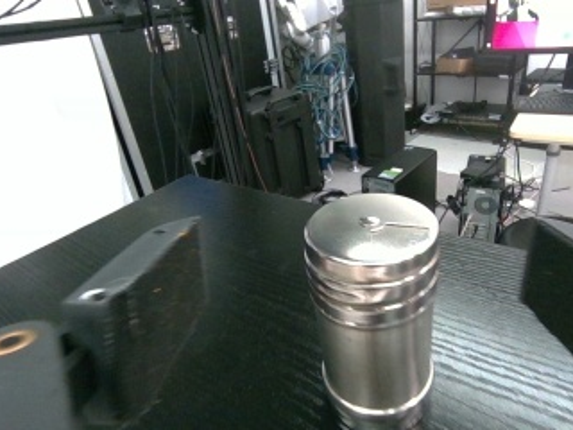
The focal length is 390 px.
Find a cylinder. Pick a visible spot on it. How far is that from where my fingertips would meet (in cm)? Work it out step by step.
Where the fingertips would meet: pixel (358, 236), depth ≈ 11.2 cm
Cylinder: pixel (371, 233), depth ≈ 11.5 cm
Ahead = object depth − fingertip depth = 11.5 − 11.2 = 0.3 cm
Right of the fingertips ≈ 0.4 cm
Down from the fingertips ≈ -0.1 cm
Straight-line distance = √(ahead² + right² + down²) = √(0.3² + 0.4² + (-0.1)²) = 0.5 cm
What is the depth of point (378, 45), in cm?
216.0
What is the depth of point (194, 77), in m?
1.931
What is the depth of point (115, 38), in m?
1.615
